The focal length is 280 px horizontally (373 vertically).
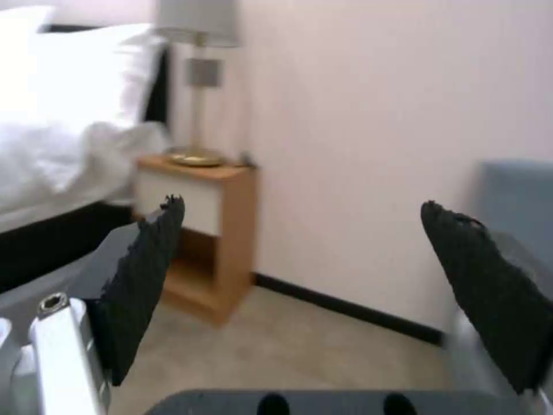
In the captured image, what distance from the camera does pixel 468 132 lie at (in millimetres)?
972

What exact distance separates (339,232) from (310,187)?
7.50 inches

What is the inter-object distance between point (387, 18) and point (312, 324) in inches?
36.18

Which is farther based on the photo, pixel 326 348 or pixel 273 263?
pixel 273 263

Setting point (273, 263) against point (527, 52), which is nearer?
point (527, 52)

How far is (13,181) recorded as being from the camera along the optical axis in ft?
2.385

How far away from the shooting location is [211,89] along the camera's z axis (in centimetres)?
130.2

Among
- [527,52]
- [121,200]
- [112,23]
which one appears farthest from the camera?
[112,23]

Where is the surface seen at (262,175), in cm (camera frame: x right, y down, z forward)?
(-6.2, -11.4, 126.7)

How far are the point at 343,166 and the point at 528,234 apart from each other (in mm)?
600

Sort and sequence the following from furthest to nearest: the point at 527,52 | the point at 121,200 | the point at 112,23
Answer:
the point at 112,23 → the point at 121,200 → the point at 527,52

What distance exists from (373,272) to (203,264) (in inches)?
29.71

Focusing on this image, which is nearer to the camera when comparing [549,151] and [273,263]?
[549,151]

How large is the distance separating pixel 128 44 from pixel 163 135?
1.047 ft

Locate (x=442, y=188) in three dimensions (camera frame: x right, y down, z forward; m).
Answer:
(0.611, -0.056, 1.026)

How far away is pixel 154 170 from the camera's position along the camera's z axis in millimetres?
1036

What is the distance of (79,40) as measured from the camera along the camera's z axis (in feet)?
4.058

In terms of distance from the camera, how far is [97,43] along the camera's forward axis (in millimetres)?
1201

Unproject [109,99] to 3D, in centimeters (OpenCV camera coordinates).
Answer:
(-66.7, -32.9, 111.0)

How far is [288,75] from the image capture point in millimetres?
1168

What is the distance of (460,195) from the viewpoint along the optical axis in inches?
39.68

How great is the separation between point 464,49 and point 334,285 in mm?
811

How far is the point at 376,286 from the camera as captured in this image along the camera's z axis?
1158 millimetres
